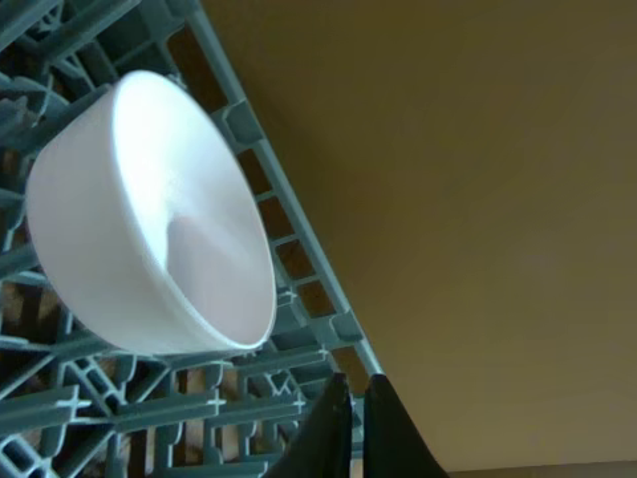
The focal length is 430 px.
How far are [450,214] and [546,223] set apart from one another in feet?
0.326

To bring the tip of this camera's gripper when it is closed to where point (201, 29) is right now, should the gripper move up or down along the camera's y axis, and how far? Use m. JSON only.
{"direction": "up", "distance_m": 0.183}

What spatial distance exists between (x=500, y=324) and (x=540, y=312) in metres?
0.047

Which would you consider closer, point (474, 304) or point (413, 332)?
point (474, 304)

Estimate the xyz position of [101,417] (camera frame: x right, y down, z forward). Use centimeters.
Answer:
(-12.3, 10.2, 25.4)

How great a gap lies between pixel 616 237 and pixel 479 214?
13.8cm

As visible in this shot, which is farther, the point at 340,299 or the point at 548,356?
the point at 548,356

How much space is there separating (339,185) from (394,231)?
0.273 feet

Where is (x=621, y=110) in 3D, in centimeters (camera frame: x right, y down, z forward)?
(27.5, -11.6, 36.8)

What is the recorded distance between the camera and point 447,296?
50.6 centimetres

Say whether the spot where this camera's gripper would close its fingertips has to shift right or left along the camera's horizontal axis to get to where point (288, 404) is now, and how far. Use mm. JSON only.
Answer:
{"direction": "left", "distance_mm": 28}

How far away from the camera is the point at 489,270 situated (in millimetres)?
478

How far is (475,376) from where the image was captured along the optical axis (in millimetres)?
535

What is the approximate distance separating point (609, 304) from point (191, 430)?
433 mm

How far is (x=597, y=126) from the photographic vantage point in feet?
1.245

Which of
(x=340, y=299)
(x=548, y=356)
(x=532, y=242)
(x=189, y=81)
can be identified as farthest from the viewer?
(x=548, y=356)

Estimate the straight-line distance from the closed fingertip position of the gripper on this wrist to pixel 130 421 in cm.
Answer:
21.2

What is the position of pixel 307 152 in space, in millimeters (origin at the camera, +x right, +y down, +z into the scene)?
(-11, -96, 478)

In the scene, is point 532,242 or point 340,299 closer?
point 340,299

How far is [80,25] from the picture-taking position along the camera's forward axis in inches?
10.82

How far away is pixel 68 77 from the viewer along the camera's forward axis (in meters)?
0.301

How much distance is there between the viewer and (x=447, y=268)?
492 mm

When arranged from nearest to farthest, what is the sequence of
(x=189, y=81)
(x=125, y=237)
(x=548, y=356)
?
(x=125, y=237)
(x=189, y=81)
(x=548, y=356)

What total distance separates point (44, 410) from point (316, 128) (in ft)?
1.171

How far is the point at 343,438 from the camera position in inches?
2.81

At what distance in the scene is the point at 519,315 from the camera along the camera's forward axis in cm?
48.6

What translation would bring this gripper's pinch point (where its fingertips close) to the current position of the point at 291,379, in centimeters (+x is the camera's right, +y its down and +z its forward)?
(-3.1, 9.6, 30.9)
